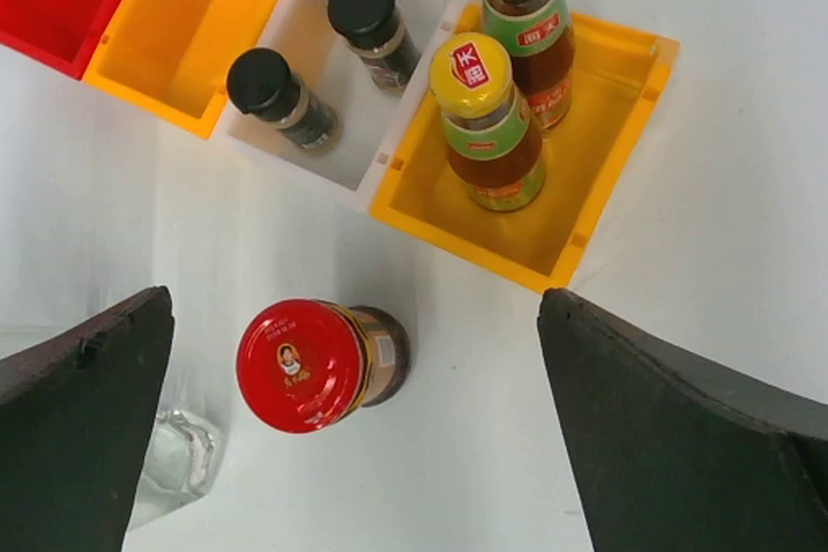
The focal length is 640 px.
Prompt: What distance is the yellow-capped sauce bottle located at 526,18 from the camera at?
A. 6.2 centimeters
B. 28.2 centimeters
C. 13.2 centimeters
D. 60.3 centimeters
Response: B

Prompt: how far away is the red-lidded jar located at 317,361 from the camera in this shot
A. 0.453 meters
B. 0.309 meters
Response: B

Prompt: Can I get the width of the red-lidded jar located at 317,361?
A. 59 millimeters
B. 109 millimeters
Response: A

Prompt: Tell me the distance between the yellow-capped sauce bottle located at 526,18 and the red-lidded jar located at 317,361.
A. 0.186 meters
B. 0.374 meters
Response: A

